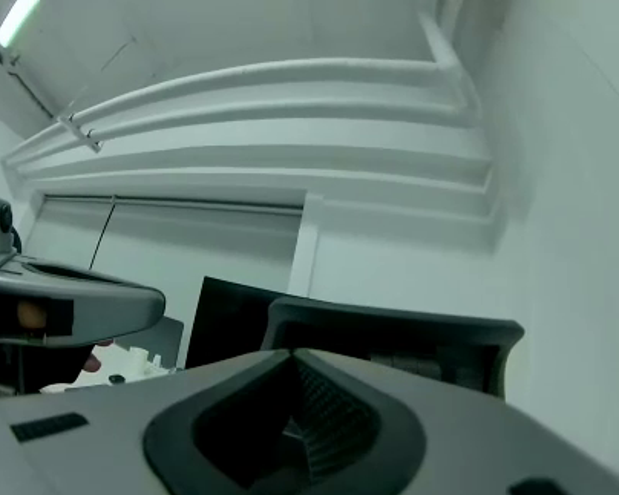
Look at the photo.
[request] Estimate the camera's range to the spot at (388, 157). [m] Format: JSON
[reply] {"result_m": 1.2}
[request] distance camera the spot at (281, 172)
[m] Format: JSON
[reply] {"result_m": 1.3}
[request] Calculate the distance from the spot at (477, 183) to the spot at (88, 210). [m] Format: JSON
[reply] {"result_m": 3.3}
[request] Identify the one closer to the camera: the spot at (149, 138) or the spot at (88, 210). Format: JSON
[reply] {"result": "spot at (149, 138)"}
